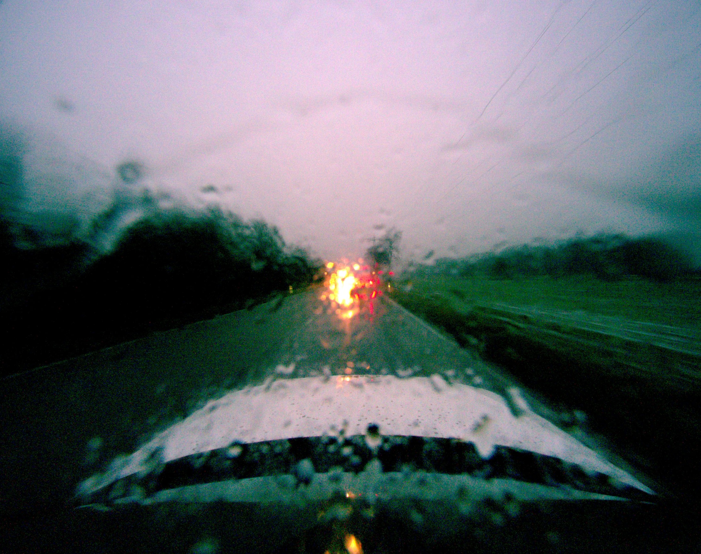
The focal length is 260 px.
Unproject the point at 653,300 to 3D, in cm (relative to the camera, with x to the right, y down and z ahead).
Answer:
(2917, 239, 2564)

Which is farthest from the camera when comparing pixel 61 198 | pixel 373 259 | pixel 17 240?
pixel 373 259

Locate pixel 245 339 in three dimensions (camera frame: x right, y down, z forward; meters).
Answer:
(-2.79, 1.59, 6.66)

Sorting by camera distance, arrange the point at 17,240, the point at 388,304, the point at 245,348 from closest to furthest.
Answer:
the point at 245,348 < the point at 17,240 < the point at 388,304

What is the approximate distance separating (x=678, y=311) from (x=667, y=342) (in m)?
12.4

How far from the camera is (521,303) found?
25982 mm

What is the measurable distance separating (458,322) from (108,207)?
54.2 feet

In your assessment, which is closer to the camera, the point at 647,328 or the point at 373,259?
the point at 647,328

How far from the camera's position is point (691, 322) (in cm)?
1431

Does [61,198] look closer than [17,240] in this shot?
No

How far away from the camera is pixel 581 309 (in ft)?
66.6

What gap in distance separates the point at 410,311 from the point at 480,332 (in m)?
4.27

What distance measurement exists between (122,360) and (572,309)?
26777 mm

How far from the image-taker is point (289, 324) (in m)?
8.71

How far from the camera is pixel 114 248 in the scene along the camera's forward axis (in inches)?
500

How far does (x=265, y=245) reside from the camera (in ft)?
115

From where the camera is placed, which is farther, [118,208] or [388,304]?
[388,304]

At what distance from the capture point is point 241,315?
1093 cm

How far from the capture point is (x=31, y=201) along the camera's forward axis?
31.3 feet

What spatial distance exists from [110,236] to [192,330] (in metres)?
8.64

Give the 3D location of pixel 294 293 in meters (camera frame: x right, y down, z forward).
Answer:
(-5.76, 1.73, 24.85)

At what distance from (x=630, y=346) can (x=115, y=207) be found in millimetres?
22606

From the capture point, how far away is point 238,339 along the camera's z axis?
661 cm
